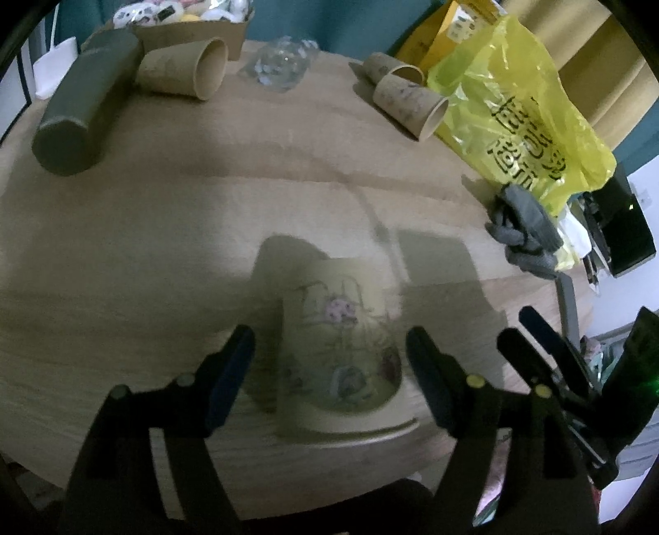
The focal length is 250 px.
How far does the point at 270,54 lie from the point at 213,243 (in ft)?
0.748

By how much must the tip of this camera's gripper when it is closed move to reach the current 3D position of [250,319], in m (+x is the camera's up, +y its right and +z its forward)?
(0.003, -0.047, 0.014)

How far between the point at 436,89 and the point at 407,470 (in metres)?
0.449

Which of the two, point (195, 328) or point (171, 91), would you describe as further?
point (171, 91)

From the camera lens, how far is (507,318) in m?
0.226

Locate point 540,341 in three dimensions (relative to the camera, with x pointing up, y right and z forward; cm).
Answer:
(-6.6, 18.7, 15.7)

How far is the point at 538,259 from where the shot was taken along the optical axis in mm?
232

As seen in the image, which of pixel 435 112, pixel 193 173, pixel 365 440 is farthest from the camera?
pixel 435 112

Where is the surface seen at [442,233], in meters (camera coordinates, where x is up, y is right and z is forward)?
(0.033, 0.114, 0.233)

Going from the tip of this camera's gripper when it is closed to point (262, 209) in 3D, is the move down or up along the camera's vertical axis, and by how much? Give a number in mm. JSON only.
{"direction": "up", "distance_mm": 76}

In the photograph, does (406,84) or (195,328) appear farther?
(406,84)

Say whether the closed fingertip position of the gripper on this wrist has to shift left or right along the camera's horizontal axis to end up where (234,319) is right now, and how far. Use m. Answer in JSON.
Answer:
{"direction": "left", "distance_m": 0.056}

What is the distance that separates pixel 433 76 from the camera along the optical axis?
0.274 meters

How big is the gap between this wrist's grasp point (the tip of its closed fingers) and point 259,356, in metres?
0.045

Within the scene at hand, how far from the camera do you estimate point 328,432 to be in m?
0.085

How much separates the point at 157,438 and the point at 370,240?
20.6 centimetres

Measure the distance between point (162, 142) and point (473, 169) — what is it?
397 millimetres

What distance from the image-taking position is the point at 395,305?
0.183 m

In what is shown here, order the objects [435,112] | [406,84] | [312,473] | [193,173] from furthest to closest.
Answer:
[435,112] → [406,84] → [193,173] → [312,473]

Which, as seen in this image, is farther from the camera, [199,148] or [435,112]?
[435,112]

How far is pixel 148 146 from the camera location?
0.159m

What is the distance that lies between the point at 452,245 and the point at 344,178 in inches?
4.92

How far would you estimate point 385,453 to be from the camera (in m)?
0.137

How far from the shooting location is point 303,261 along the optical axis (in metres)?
0.171

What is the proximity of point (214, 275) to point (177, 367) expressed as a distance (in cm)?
6.2

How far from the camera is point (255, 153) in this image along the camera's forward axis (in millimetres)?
192

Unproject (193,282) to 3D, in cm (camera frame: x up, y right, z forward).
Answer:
(-1.0, -8.3, 13.9)
